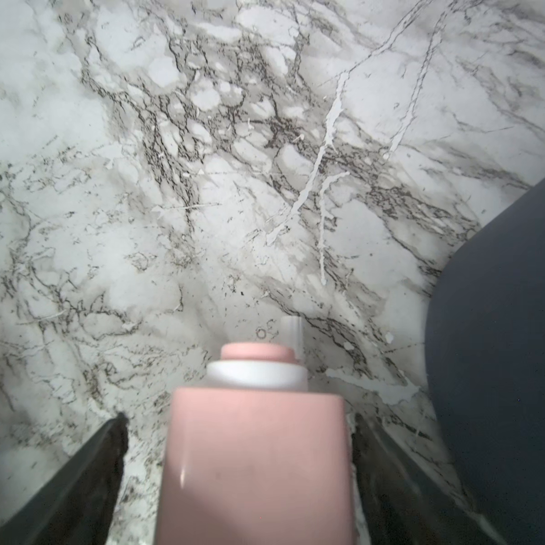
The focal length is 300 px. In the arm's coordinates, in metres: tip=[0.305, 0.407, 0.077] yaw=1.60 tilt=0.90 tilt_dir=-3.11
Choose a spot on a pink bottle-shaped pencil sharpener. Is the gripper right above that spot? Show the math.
Pink bottle-shaped pencil sharpener: pixel (257, 463)
Going straight down, the gripper lands at: (242, 438)
Offset right in the picture ~ 0.004 m
Offset up in the picture ~ -0.004 m
Picture right, in the arm's axes = (cos(yaw), sin(yaw)) = (cos(1.60), sin(1.60)) = (-0.029, 1.000)
Picture up, in the arm's axes = (-sin(yaw), cos(yaw)) = (-1.000, -0.029)
Move = offset right * picture right + offset up * picture up = 0.004 * (-0.029, 1.000) + (-0.004) * (-1.000, -0.029) = (0.004, 0.004) m
Target = tip + move = (0.305, 0.407) + (0.004, 0.004) = (0.309, 0.411) m
Distance to move = sqrt(0.004**2 + 0.004**2) = 0.006 m
Lined up (within 0.02 m)? 0.006 < 0.02, so yes
